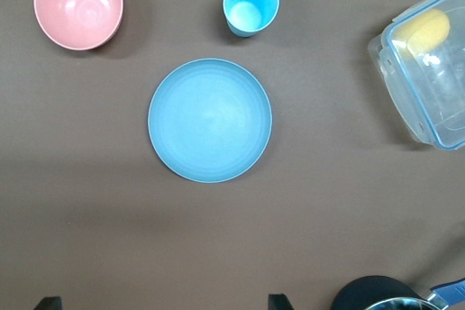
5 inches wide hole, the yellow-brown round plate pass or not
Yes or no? No yellow-brown round plate in view, so I can't say.
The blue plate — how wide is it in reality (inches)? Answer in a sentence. The blue plate has a width of 8.1 inches.
